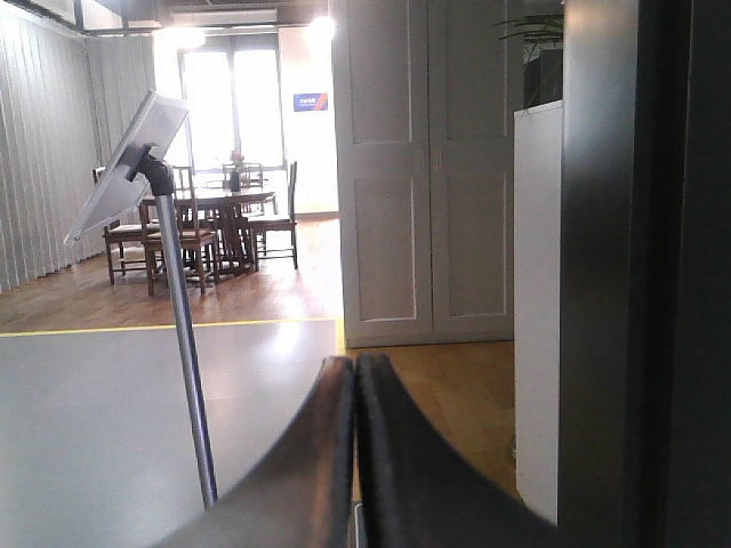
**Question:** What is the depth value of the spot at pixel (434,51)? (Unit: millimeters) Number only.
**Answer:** 2458

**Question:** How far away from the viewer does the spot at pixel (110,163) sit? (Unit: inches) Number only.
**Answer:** 30.8

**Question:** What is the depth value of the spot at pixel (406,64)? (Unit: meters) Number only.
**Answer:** 2.471

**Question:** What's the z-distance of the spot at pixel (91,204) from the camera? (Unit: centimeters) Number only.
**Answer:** 72.6

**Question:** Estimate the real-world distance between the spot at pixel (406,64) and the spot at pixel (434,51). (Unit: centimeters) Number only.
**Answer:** 13.2

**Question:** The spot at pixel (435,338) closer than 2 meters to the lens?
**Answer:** no

